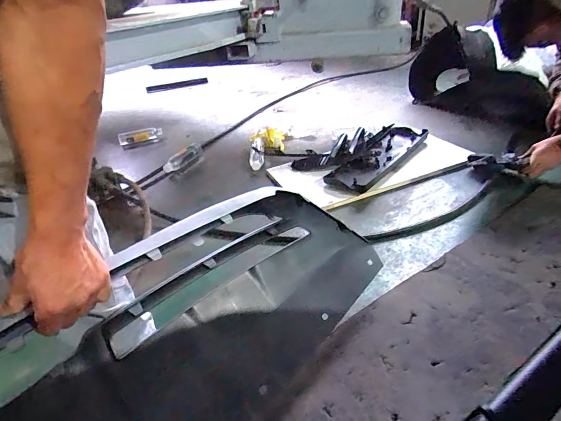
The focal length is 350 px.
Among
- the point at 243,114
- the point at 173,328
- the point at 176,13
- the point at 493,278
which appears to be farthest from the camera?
the point at 243,114

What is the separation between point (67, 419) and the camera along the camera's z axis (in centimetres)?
45.5

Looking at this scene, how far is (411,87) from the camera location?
2.026 m

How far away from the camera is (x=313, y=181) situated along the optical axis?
1.187 m

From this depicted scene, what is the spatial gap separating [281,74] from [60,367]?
100.67 inches

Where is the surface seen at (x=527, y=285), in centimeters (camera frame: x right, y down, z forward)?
(48.2, 14.6, 68.2)

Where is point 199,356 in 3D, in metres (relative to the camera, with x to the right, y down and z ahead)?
(-0.125, 0.223, 0.535)

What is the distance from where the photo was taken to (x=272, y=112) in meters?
1.996

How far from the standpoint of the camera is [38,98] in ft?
1.018

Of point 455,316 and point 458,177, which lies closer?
point 455,316

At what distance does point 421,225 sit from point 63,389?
82.5 centimetres

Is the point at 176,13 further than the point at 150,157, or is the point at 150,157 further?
the point at 150,157

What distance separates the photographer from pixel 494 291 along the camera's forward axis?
2.193 ft

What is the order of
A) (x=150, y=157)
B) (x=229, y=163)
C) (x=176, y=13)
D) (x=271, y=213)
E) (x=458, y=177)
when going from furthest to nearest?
(x=150, y=157) > (x=229, y=163) > (x=176, y=13) > (x=458, y=177) > (x=271, y=213)

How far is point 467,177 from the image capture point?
43.80 inches

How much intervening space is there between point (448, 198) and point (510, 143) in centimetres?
38.1

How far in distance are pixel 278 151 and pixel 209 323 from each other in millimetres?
948

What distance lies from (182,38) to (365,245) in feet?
3.767

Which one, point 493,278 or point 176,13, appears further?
point 176,13

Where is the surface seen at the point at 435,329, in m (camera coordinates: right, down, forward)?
(0.282, 0.218, 0.637)

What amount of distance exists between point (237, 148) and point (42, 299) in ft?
4.578

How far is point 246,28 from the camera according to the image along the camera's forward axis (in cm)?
144.2

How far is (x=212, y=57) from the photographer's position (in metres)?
1.554
